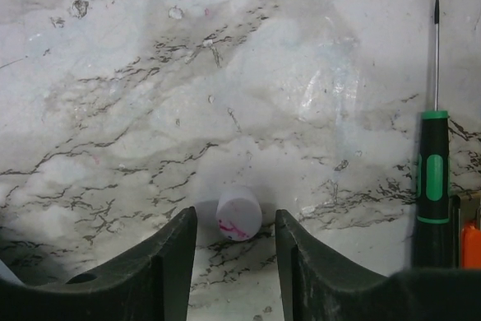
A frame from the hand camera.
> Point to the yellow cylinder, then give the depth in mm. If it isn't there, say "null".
null
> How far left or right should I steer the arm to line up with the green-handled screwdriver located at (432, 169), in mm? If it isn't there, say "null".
right by 90 millimeters
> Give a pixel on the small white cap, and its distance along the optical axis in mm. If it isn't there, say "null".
(239, 211), 137 millimeters
